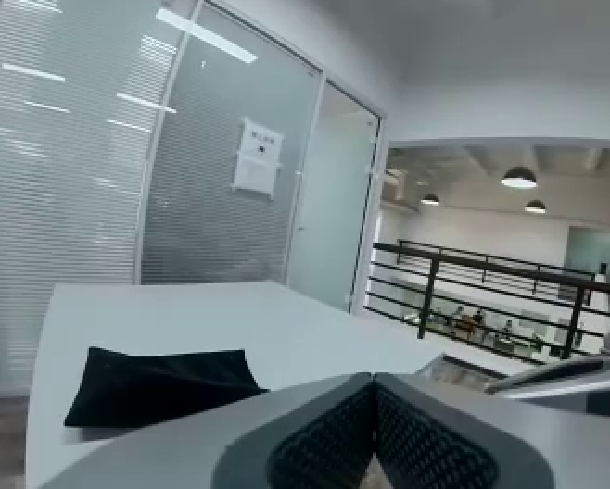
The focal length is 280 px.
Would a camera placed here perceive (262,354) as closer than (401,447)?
No

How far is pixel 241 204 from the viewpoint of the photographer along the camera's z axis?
1836 mm

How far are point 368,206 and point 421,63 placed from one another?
1.72 metres

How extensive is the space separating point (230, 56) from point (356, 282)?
7.262 ft

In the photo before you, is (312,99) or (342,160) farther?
(342,160)

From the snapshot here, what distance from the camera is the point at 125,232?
141.8 cm

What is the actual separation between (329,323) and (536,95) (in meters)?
2.43

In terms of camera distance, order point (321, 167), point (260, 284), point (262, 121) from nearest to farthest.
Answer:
1. point (260, 284)
2. point (262, 121)
3. point (321, 167)

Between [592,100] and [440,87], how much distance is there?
1424 mm

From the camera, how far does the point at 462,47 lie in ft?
6.99

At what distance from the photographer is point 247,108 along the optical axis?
1.73m

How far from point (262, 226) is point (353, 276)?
1.19 m

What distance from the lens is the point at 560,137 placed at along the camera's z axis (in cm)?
146.0

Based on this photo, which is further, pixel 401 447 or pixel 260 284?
pixel 260 284

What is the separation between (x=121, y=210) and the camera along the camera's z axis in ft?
4.56

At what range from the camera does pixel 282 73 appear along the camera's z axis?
5.980ft

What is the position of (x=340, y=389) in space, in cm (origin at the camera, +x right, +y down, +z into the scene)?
(1.2, 5.6, 9.9)

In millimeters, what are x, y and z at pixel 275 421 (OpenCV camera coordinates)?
(-10, 49, 73)

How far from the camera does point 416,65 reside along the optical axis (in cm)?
255.7

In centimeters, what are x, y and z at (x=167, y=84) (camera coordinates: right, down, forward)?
(-79.2, -86.3, 139.9)

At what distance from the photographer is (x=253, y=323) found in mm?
877

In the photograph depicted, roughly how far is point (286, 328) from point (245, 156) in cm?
127.5

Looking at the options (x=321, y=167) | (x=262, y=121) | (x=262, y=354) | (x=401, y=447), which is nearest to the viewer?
(x=401, y=447)
